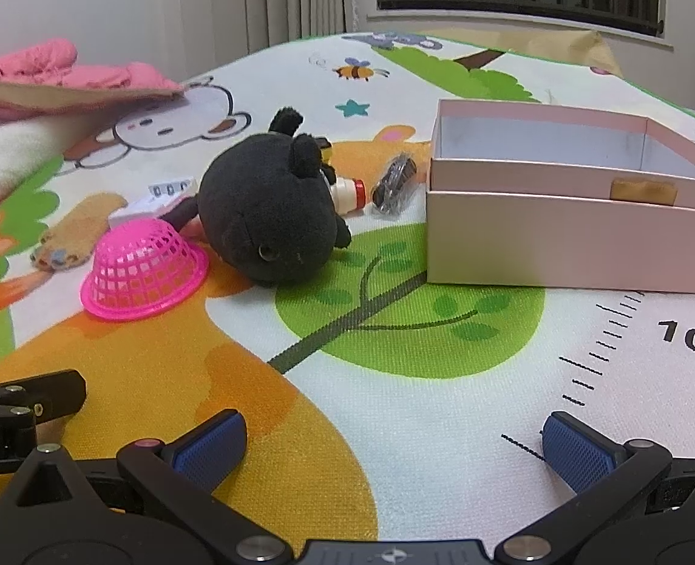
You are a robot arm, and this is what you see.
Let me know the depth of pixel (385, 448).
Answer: 141 millimetres, roughly.
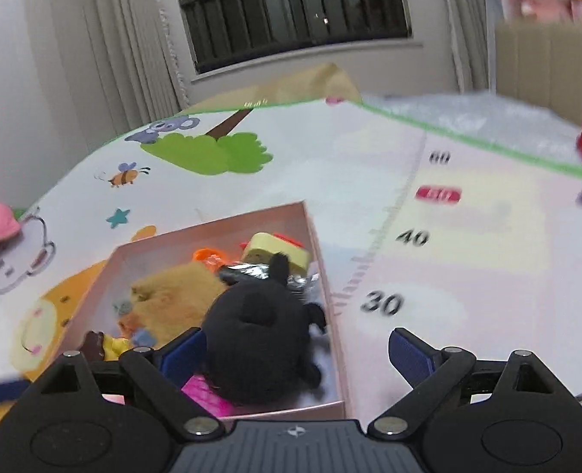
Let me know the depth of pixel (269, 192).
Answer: 460 millimetres, roughly.
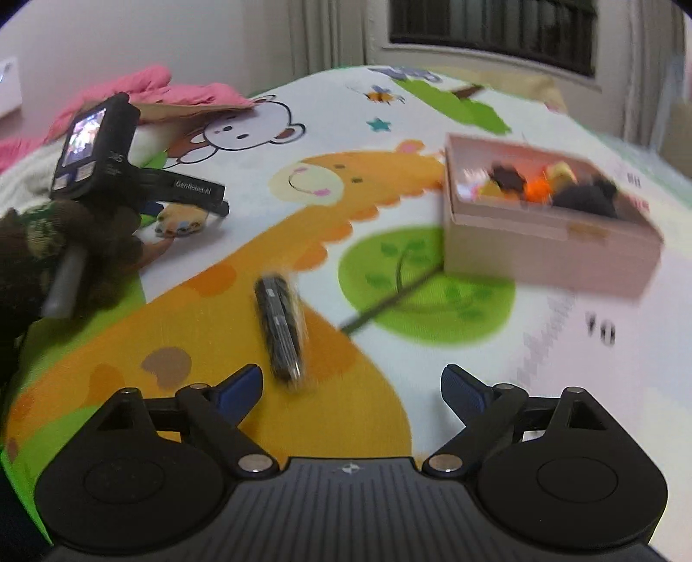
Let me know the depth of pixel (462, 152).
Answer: 345 millimetres, roughly.
